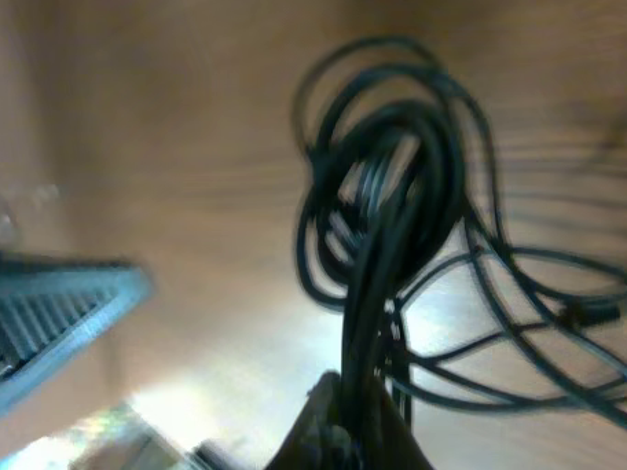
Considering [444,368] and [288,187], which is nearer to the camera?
[444,368]

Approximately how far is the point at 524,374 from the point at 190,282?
1.276 ft

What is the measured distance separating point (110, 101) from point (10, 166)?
10.95 inches

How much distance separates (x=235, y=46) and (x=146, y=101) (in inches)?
7.57

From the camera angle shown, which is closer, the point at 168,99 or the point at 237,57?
the point at 237,57

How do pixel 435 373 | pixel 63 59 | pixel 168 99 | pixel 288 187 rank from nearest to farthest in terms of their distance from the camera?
pixel 435 373 → pixel 288 187 → pixel 168 99 → pixel 63 59

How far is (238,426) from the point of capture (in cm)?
51.6

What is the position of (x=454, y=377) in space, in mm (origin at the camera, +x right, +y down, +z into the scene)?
(74, 74, 227)

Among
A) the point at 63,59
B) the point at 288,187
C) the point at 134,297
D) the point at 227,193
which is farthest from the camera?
the point at 63,59

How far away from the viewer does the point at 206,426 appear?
23.93 inches

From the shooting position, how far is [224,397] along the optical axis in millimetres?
523

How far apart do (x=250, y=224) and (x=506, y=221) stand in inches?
8.83

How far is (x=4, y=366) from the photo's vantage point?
0.190 meters

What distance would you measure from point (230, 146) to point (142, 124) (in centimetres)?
18.4

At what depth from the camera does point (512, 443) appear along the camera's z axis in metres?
0.219

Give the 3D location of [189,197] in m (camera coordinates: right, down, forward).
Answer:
(-0.120, -0.037, 0.451)

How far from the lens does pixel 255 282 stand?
39.1 cm

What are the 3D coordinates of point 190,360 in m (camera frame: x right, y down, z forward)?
(-0.155, 0.160, 0.585)

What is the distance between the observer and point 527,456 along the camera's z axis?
0.703ft

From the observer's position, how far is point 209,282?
46.6 cm

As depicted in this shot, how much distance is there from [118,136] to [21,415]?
1.716 ft

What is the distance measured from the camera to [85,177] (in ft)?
2.459

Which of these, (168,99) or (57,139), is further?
(57,139)
